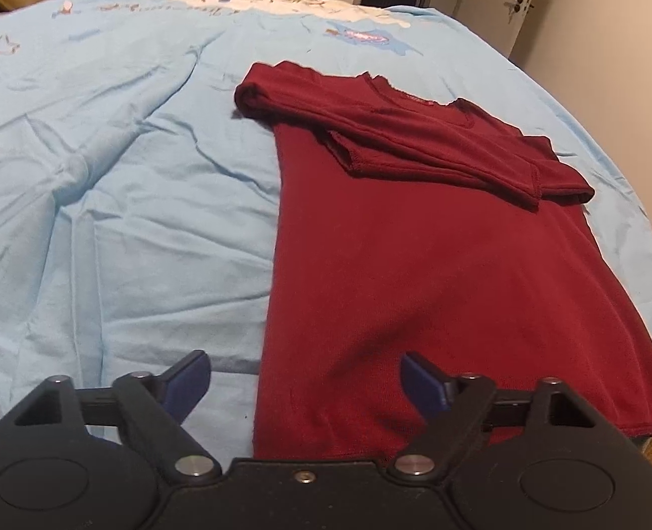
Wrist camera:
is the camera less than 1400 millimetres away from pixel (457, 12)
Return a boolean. False
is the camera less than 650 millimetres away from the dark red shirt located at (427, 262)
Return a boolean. True
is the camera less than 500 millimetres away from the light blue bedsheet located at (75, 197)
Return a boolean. True
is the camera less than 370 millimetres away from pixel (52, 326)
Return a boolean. True
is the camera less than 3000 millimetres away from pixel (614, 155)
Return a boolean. True
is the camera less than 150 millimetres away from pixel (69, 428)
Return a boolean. True
